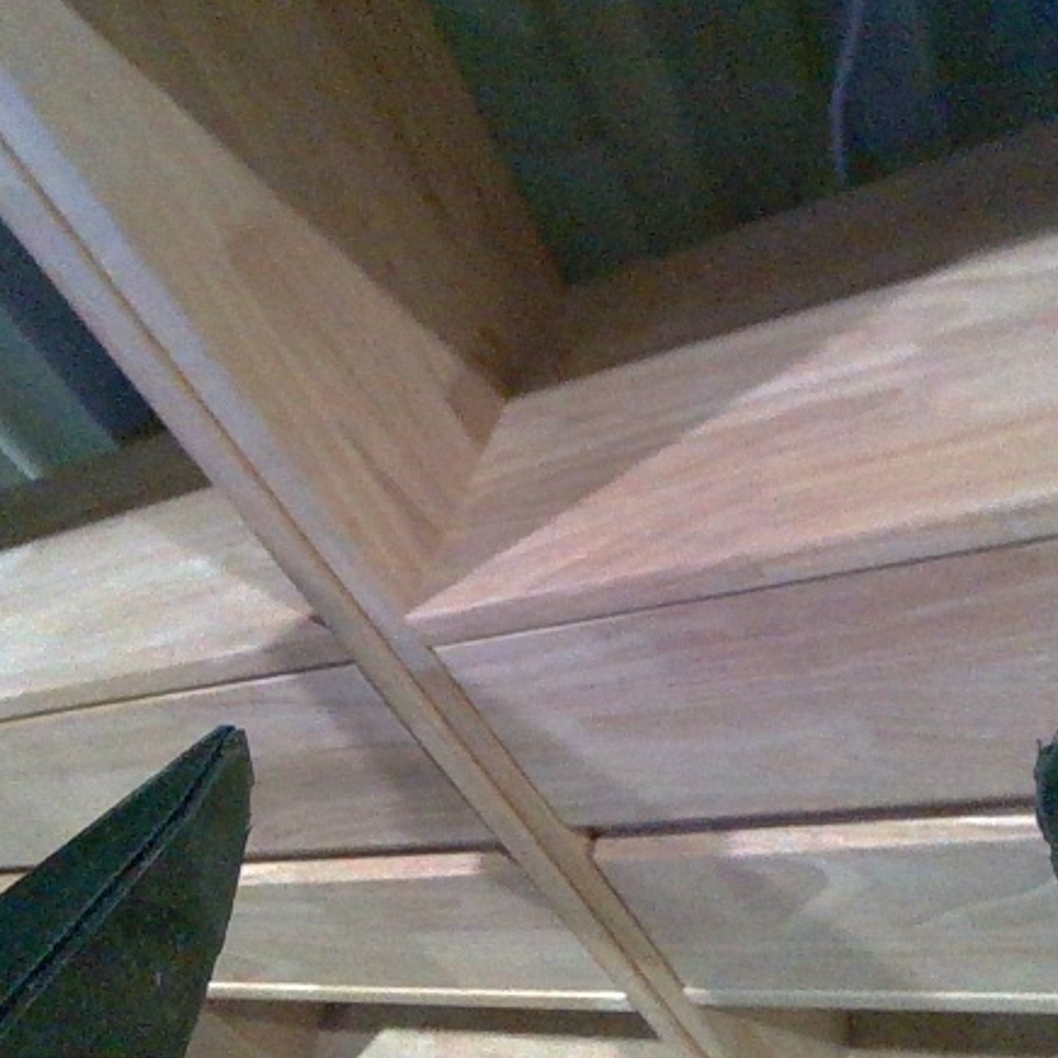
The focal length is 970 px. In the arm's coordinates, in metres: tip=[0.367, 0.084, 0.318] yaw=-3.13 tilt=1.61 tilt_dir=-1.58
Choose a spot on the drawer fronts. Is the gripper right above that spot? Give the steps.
Drawer fronts: at (923, 685)
Going straight down, the gripper lands: below the picture
Gap right in the picture ≈ 0.051 m
Gap up in the picture ≈ 0.206 m
Picture right, in the arm's axes = (cos(yaw), sin(yaw)) = (cos(-3.13), sin(-3.13)) = (-1.000, -0.012)
Picture up, in the arm's axes = (-sin(yaw), cos(yaw)) = (0.012, -1.000)
Move = gap right · picture right + gap up · picture up = 0.051 · (-1.000, -0.012) + 0.206 · (0.012, -1.000) = (-0.049, -0.207) m
New position = tip + move = (0.367, 0.084) + (-0.049, -0.207) = (0.318, -0.123) m
Distance to move = √((-0.049)² + (-0.207)²) = 0.213 m
Lined up (within 0.02 m)? 0.213 ≥ 0.02, so no
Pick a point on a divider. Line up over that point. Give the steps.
Divider: at (270, 464)
Going straight down, the gripper lands: below the picture
Gap right in the picture ≈ -0.134 m
Gap up in the picture ≈ 0.251 m
Picture right, in the arm's axes = (cos(yaw), sin(yaw)) = (cos(-3.13), sin(-3.13)) = (-1.000, -0.012)
Picture up, in the arm's axes = (-sin(yaw), cos(yaw)) = (0.012, -1.000)
Move = gap right · picture right + gap up · picture up = -0.134 · (-1.000, -0.012) + 0.251 · (0.012, -1.000) = (0.137, -0.249) m
New position = tip + move = (0.367, 0.084) + (0.137, -0.249) = (0.504, -0.165) m
Distance to move = √(0.137² + (-0.249)²) = 0.284 m
Lined up before moving (within 0.02 m)? 0.284 ≥ 0.02, so no
